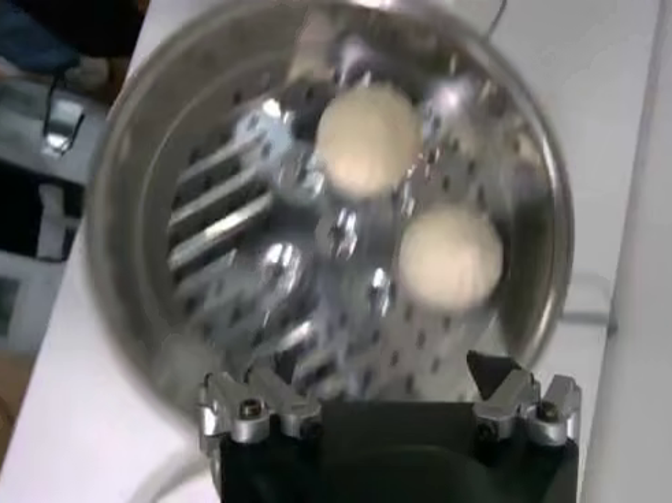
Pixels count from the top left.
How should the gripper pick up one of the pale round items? Close the fingers gently around its sides, since it looks soft and could get squashed.
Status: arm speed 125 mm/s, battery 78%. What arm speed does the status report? 125 mm/s
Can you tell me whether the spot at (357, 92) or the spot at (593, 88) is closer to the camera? the spot at (357, 92)
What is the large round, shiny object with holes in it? It is a metal steamer tray or basket.
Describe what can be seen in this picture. A shiny metal pan with holes and slots sits on a white surface, holding two pale round items that look like buns. A black gripper with metal parts reaches in from the bottom edge. The picture is a little blurry, and some dark items are visible off to the left.
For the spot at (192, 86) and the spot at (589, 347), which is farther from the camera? the spot at (589, 347)
